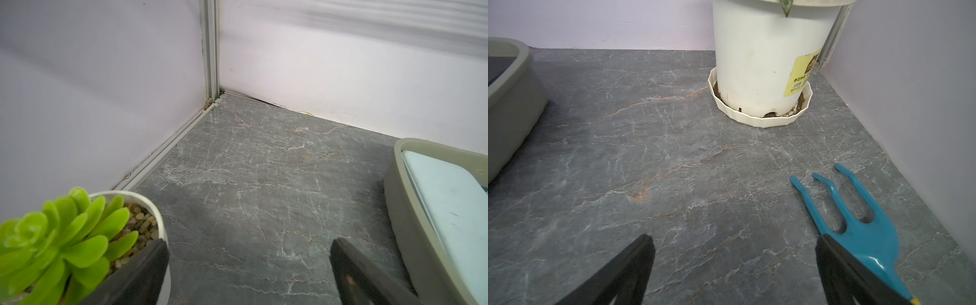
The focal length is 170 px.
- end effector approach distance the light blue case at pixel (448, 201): 8.7 cm.
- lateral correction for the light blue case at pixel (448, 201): Right.
